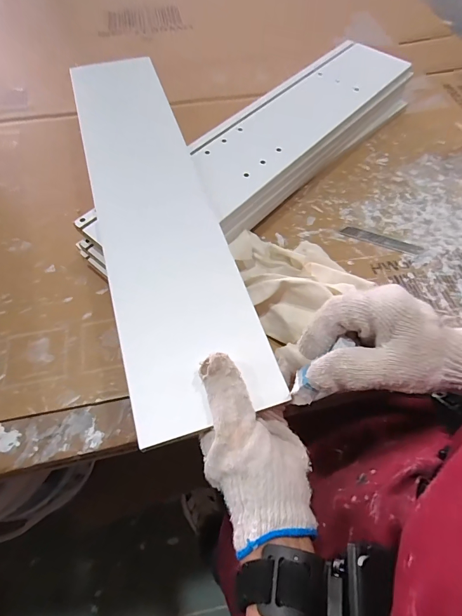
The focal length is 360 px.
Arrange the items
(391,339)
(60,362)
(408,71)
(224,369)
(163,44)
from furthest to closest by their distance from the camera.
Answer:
(163,44), (408,71), (60,362), (224,369), (391,339)

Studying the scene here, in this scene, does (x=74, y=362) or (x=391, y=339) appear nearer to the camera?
(x=391, y=339)

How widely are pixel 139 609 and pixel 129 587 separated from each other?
0.053m

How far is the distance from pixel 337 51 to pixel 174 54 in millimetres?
369

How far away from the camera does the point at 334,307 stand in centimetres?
25.1

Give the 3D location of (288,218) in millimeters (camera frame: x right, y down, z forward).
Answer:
(76, -118, 481)

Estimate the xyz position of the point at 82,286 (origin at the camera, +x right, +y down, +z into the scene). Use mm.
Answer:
(-171, -25, 421)

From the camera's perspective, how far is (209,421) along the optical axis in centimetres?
27.5

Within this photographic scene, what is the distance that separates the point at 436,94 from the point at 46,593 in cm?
137.2

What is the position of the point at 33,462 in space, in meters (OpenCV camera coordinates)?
(-0.179, 0.140, 0.331)

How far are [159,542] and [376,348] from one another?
3.178 feet

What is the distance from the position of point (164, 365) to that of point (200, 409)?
0.159 feet

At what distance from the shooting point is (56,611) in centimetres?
88.4

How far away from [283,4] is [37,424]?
0.924 meters

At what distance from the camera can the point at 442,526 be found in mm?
163

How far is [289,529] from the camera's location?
9.17 inches

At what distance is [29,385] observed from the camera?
0.361 m

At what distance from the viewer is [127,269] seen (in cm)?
35.3

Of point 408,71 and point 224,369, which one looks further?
point 408,71

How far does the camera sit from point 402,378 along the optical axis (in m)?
0.242

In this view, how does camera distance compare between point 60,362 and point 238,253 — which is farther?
point 238,253

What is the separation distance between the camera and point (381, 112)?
0.575 meters

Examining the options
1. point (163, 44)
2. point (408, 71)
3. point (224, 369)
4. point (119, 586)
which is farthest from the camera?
point (119, 586)
